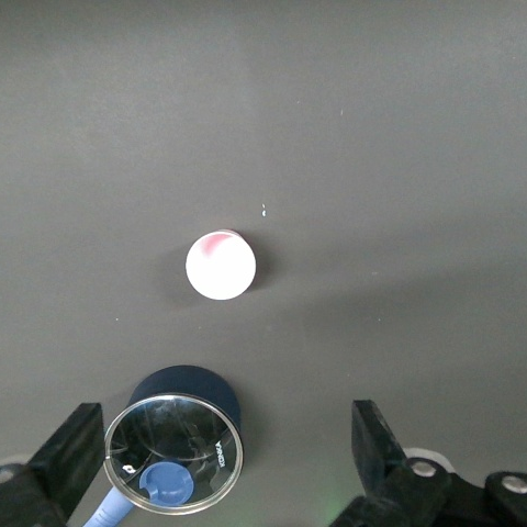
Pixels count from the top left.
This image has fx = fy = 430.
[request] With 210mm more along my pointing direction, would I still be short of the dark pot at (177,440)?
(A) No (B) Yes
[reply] (B)
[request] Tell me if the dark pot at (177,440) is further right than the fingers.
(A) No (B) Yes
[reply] (A)
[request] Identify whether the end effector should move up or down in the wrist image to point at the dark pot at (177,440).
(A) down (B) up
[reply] (A)
